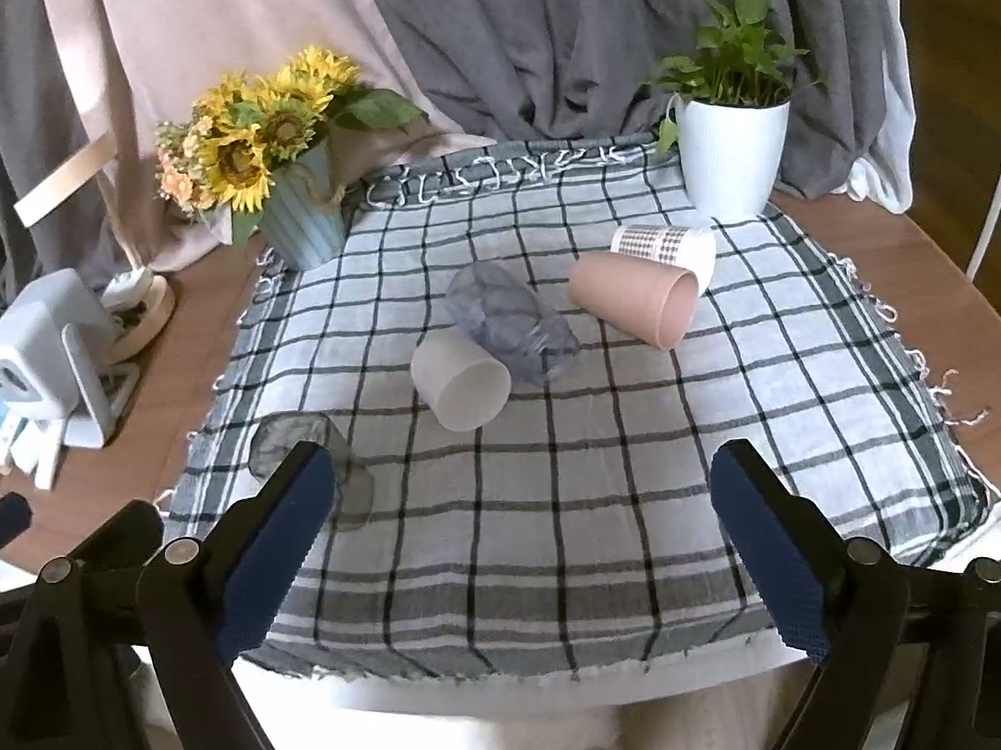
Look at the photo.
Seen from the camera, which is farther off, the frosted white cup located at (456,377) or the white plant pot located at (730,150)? the white plant pot
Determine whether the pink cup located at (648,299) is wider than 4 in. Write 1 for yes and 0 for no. 0
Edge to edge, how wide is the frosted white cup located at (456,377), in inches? 3.4 in
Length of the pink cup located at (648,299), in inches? 4.7 in
